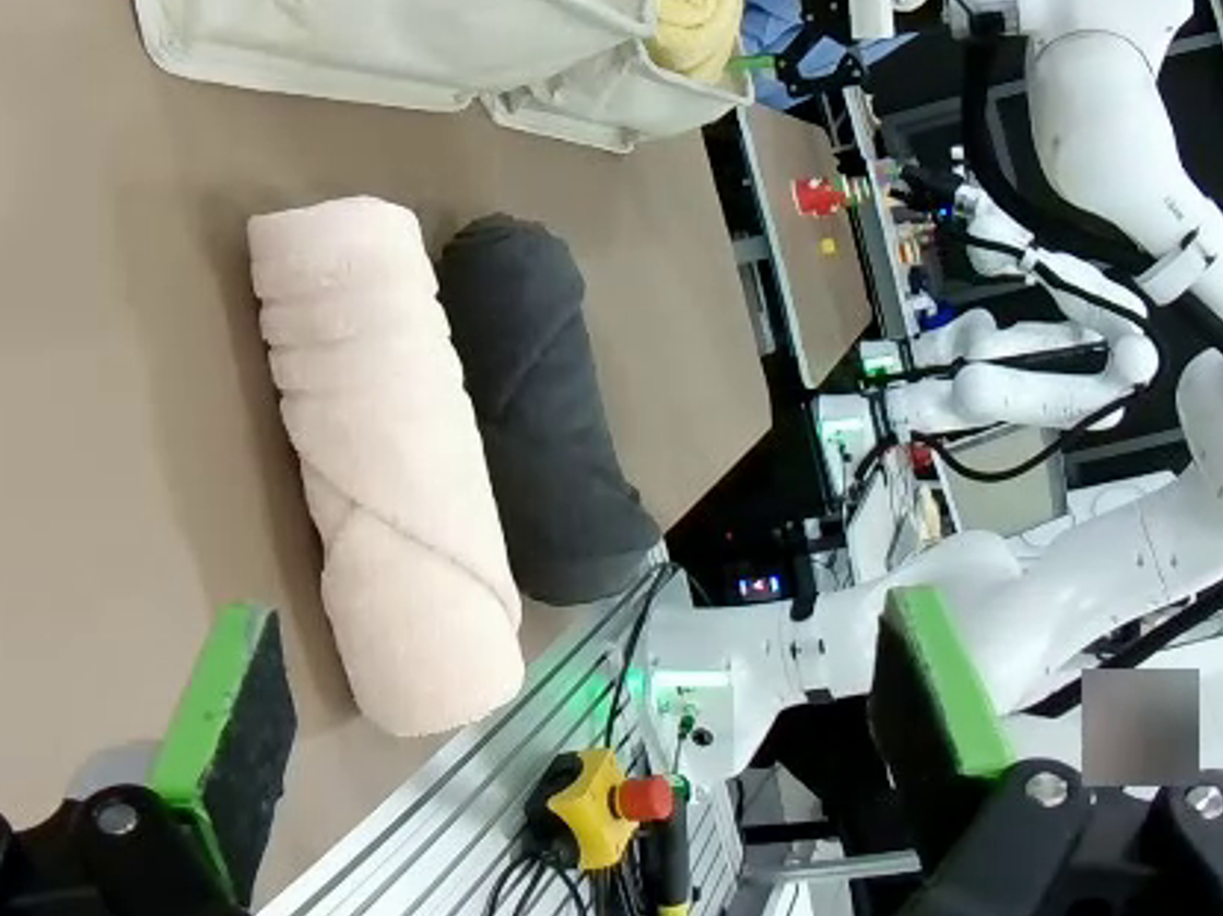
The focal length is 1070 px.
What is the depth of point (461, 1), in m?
0.43
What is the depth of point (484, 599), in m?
0.41
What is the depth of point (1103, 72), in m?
0.63
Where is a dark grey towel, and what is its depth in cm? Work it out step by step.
Position in the image: (579, 531)
Edges: (497, 217), (598, 596)
Apparent span = √((598 − 497)² + (596 − 217)²) = 392 px
True span ≈ 20.5 cm
Depth = focal length × true span / apparent span = 1070 × 20.5 / 392 = 56.0 cm
